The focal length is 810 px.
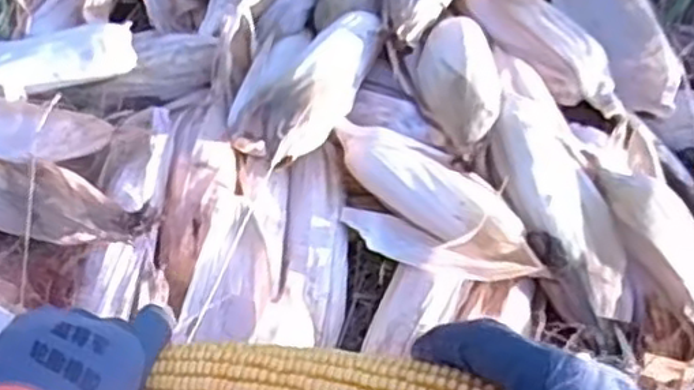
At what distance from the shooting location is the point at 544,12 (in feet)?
2.861

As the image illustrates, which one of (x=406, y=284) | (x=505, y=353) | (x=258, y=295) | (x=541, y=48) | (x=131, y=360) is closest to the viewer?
(x=505, y=353)

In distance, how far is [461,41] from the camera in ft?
2.682

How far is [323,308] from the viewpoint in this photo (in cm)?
72.1

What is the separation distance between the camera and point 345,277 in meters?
0.747

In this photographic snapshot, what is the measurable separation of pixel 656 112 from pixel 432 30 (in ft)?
0.756

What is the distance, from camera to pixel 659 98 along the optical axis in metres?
0.861

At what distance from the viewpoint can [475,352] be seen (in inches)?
13.65

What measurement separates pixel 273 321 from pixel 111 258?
0.150m

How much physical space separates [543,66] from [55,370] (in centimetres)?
60.7

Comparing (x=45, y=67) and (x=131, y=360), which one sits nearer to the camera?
(x=131, y=360)

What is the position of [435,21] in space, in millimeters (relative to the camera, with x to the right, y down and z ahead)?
(89, -181, 866)

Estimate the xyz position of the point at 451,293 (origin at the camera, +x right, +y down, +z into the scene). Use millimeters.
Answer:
(87, 85, 731)

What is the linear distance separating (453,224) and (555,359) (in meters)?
0.397

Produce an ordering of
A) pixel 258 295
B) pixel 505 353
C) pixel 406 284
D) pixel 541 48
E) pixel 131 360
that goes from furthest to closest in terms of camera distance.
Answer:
pixel 541 48
pixel 406 284
pixel 258 295
pixel 131 360
pixel 505 353

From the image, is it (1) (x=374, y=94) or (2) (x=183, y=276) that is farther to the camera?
(1) (x=374, y=94)

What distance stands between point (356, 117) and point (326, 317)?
0.640ft

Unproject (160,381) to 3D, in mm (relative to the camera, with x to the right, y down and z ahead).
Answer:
(-96, 95, 408)

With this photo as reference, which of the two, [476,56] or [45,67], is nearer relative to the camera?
[45,67]

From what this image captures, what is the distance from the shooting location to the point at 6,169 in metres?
0.674

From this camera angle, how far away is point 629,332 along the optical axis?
30.28 inches

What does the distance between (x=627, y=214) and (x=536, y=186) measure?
8.1 centimetres

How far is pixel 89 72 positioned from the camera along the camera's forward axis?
2.391ft
